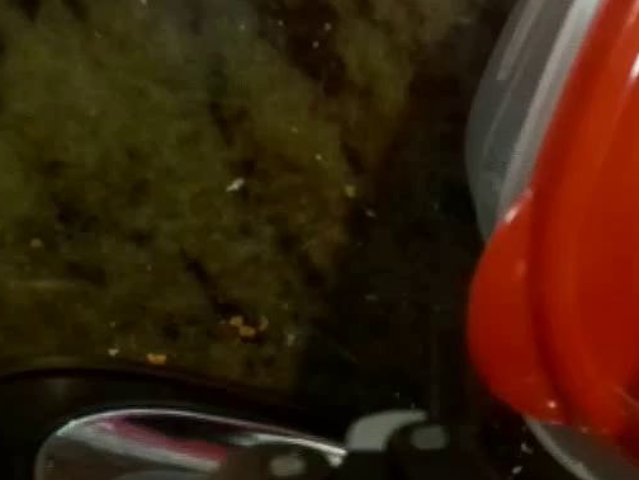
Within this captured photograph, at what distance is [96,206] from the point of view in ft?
0.706

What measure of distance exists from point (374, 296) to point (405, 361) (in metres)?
0.022

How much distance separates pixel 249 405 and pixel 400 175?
2.70 inches

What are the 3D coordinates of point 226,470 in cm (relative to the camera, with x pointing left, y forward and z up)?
(1.2, 11.7, -2.9)

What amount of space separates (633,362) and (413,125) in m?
0.091

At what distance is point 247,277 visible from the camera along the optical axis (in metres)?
0.231

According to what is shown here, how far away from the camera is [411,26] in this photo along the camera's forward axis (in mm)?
226

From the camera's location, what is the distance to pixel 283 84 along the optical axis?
220mm

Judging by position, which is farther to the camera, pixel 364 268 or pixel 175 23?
pixel 364 268

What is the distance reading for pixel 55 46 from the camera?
0.204 m

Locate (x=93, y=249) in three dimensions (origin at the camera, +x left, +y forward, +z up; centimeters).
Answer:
(5.1, 21.7, -0.2)

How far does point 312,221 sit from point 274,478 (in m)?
0.123

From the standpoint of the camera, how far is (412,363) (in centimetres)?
25.2

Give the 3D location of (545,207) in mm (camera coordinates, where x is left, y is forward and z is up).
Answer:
(-38, 155, 6)

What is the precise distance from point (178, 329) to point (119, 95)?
57 millimetres

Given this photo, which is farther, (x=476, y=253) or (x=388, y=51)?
(x=476, y=253)

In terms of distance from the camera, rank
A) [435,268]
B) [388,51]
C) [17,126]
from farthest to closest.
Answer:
[435,268]
[388,51]
[17,126]

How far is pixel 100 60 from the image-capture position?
20.7cm

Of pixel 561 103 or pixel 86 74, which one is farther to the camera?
pixel 86 74

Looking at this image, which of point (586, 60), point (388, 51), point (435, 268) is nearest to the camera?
point (586, 60)

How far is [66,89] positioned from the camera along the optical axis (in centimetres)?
20.7

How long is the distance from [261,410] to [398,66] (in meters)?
0.091

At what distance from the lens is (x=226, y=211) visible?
0.224m
